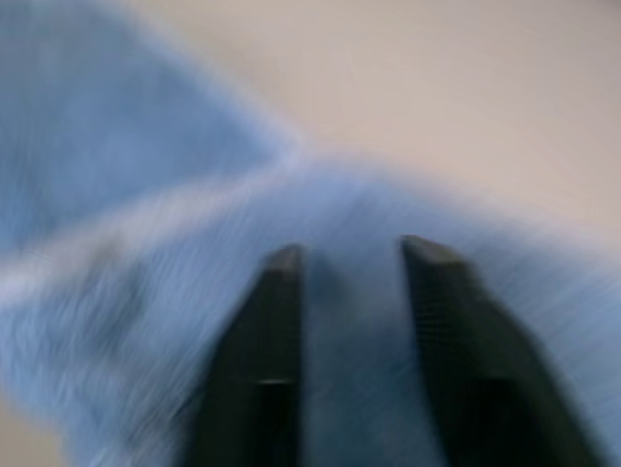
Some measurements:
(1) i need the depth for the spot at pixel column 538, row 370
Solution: 2.4 in.
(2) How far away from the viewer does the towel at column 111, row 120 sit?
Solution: 6.0 in.
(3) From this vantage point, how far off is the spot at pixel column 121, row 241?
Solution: 4.3 in.
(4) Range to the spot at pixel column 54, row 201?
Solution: 4.7 in.
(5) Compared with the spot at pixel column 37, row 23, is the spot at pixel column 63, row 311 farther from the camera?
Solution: No.
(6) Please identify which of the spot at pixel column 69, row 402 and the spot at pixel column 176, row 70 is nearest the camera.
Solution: The spot at pixel column 69, row 402.
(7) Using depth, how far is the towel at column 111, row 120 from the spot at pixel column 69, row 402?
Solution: 4.3 in.
